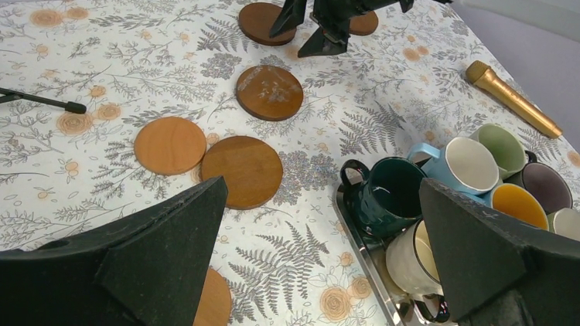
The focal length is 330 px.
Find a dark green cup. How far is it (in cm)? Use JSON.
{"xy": [389, 179], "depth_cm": 47.5}
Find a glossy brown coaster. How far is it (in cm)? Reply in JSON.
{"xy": [241, 159], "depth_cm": 46.3}
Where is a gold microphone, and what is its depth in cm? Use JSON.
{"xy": [480, 74], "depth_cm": 69.7}
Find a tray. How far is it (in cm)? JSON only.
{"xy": [410, 312], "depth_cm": 42.5}
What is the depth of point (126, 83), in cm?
48.5
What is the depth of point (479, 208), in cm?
10.5
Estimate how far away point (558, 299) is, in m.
0.062
